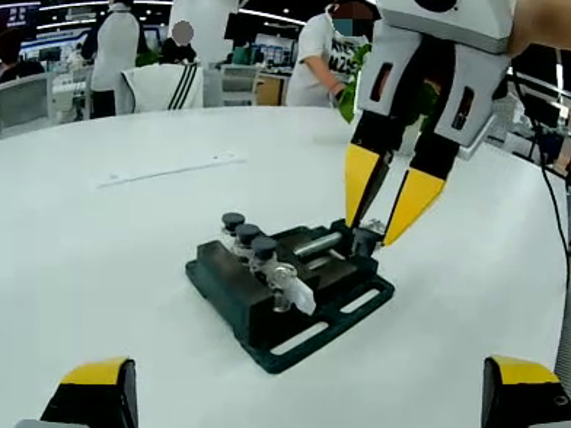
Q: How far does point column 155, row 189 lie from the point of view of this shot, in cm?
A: Point column 155, row 189 sits about 43.5 cm away.
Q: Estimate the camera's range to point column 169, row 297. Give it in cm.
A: Approximately 24.3 cm.
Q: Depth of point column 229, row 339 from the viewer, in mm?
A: It's about 213 mm away.
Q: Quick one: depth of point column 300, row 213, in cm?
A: The camera is 41.2 cm from point column 300, row 213.
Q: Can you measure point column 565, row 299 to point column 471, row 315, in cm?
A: About 20.3 cm, straight-line.
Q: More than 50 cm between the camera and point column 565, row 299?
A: No
